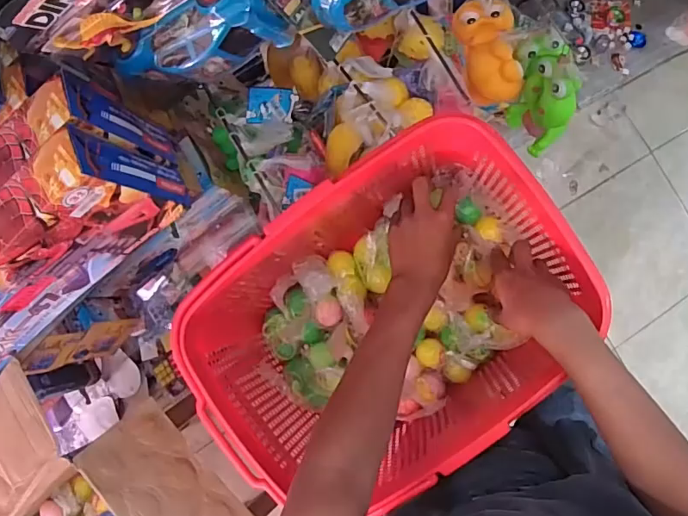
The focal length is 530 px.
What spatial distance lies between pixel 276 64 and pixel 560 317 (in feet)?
1.73

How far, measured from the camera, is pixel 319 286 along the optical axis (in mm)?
657

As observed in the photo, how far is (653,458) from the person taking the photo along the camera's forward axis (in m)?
0.34

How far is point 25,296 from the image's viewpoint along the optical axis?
45.9 cm

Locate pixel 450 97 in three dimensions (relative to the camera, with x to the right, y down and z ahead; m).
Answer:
(0.146, -0.236, 0.740)

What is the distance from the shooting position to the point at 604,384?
396mm

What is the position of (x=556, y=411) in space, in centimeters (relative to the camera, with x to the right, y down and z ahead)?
(24.9, 18.3, 57.4)

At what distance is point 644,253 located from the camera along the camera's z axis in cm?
125.5

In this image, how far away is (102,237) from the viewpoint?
18.49 inches

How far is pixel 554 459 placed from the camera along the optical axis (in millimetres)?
457

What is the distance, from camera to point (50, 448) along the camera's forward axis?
1.783ft

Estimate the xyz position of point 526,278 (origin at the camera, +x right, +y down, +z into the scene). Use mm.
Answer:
(181, 19, 505)

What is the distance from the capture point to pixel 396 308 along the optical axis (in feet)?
1.73
